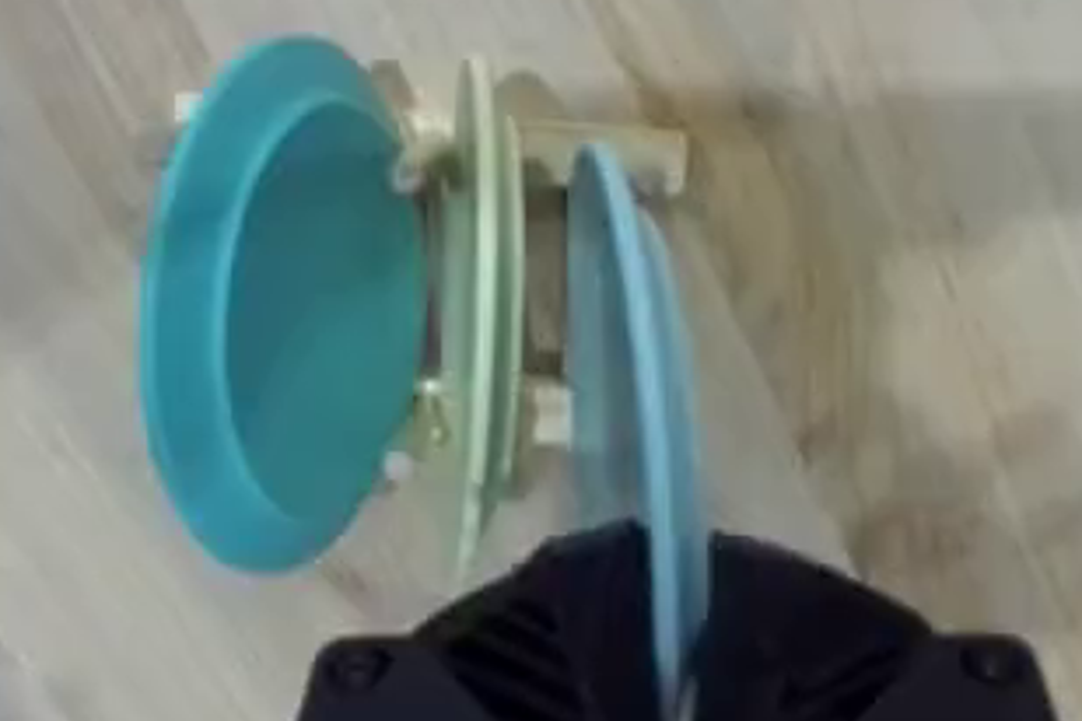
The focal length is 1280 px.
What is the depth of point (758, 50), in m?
0.330
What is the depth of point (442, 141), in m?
0.310
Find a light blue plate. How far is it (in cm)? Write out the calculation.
Location: (281, 320)
Opposite edges: (283, 40), (283, 568)
Size in pixels = 568 - 40 = 528 px
Actual size ≈ 10.8 cm
Distance from the camera = focal length · actual size / size in pixels = 1280 · 10.8 / 528 = 26.2 cm
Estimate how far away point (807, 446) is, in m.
0.363
